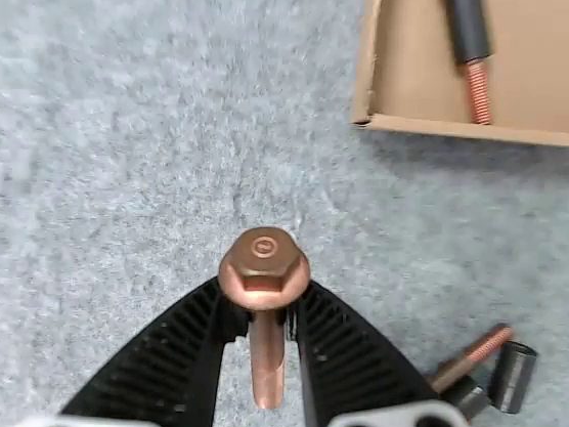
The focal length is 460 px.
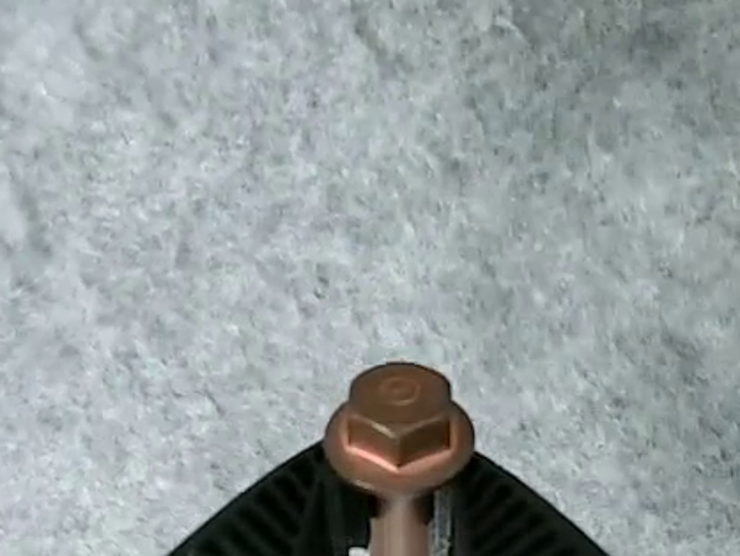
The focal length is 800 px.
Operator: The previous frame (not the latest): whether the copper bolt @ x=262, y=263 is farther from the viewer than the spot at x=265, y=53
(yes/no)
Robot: No.
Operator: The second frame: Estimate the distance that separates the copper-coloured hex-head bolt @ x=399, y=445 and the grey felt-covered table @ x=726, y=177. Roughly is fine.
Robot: 5 inches.
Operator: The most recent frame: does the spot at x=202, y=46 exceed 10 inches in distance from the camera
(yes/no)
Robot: No.
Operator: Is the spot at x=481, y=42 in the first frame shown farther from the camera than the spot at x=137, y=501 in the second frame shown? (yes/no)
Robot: No.
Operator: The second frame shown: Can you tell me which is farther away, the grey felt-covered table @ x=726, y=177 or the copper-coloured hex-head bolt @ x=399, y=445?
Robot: The grey felt-covered table.
